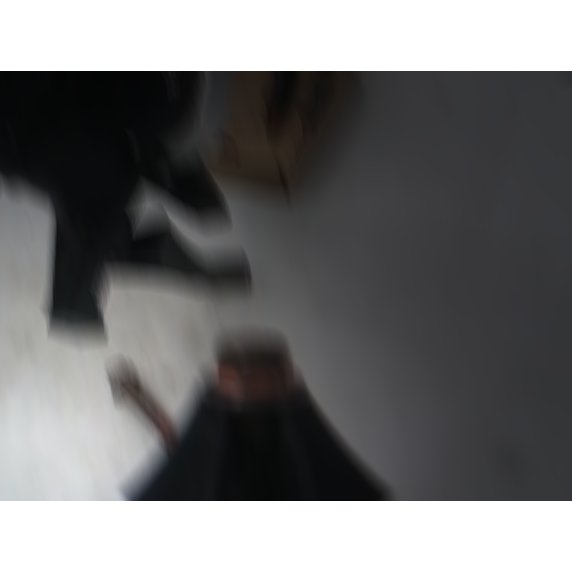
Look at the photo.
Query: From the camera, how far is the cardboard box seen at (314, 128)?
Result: 42.9cm
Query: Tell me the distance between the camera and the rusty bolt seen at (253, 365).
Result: 10.5cm
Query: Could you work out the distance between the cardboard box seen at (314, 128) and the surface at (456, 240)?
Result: 13.2cm
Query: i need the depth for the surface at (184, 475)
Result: 8.3cm
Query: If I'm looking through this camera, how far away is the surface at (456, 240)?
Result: 39.2cm
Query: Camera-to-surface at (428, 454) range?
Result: 32.6cm
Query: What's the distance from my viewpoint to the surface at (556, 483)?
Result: 30.9cm
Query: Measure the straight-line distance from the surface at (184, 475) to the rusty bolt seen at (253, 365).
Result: 2.7cm
